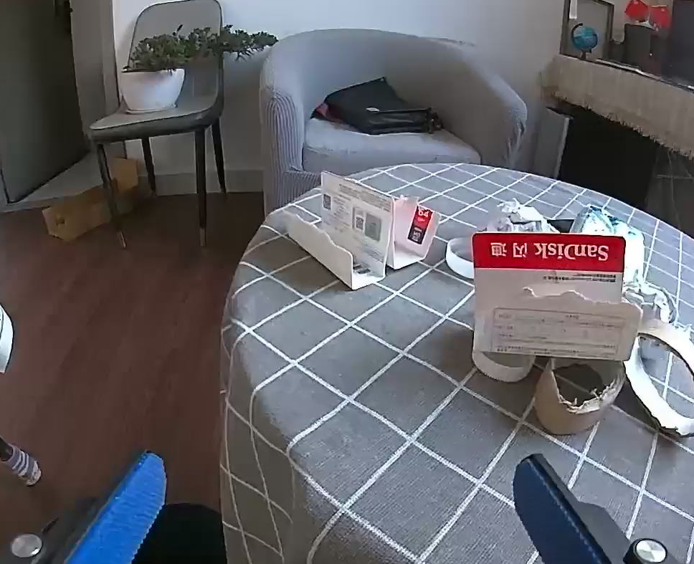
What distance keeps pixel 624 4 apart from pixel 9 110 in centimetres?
294.3

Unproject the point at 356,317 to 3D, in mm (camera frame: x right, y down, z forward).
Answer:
(5, 19, 231)

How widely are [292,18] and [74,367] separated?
4.519 ft

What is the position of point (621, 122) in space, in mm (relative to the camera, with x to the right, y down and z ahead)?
(865, -529, 1138)

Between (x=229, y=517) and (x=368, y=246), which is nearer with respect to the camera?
(x=229, y=517)

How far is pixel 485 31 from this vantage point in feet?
4.823

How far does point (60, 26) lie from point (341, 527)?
2.969m

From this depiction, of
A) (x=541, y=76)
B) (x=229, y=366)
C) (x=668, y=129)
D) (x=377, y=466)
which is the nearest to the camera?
(x=377, y=466)

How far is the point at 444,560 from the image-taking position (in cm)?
12.0

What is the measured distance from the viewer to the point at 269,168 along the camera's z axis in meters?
1.123

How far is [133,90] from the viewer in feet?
3.946

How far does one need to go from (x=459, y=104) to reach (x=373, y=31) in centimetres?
49.8

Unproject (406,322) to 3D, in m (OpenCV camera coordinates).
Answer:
(0.031, 0.021, 0.229)

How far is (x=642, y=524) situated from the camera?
126 millimetres

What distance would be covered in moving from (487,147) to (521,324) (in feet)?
3.541

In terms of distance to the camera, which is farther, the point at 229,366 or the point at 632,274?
the point at 632,274

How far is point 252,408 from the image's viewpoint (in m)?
0.179

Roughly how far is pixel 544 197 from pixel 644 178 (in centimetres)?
147.0

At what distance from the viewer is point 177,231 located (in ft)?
4.790

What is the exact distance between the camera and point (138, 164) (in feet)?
5.366

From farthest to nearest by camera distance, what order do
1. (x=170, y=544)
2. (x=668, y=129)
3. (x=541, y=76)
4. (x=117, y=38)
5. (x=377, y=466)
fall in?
(x=541, y=76) → (x=117, y=38) → (x=668, y=129) → (x=170, y=544) → (x=377, y=466)

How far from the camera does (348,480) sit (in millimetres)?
147

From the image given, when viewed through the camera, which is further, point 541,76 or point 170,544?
point 541,76
